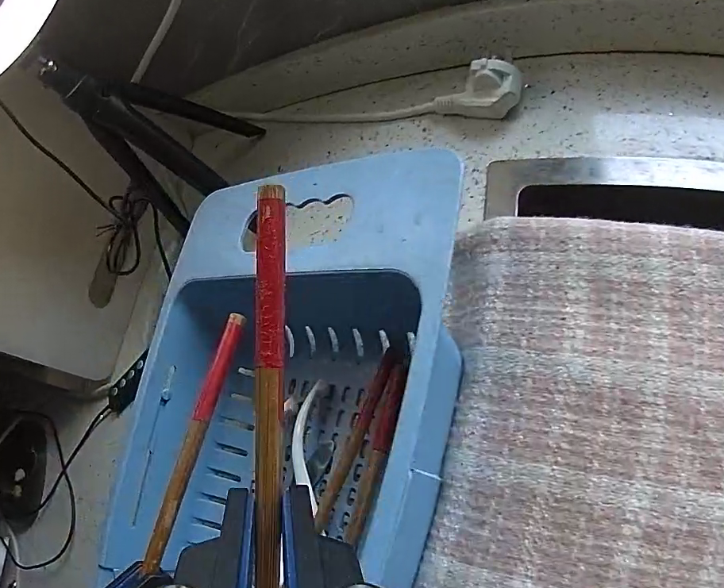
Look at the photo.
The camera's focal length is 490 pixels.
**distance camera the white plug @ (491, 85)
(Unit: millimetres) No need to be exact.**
291 mm

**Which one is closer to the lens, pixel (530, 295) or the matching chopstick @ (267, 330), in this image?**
The matching chopstick @ (267, 330)

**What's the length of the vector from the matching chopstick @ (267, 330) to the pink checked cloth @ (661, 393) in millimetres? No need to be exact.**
162 mm

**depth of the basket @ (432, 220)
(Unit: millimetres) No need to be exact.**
200 mm

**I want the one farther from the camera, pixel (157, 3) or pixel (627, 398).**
Pixel (157, 3)

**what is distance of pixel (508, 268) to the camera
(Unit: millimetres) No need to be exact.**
231 mm

